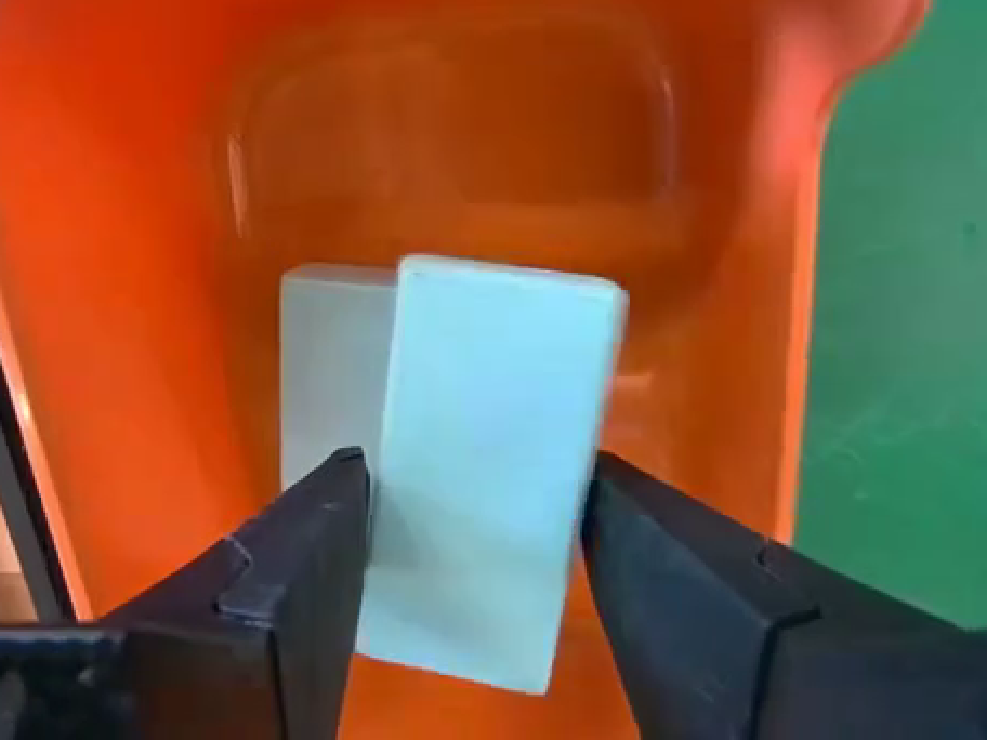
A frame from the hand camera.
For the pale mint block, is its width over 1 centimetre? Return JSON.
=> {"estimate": true}
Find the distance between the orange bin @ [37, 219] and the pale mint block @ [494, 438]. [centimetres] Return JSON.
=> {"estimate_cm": 6.5}
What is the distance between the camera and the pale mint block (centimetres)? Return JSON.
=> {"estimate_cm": 9.2}
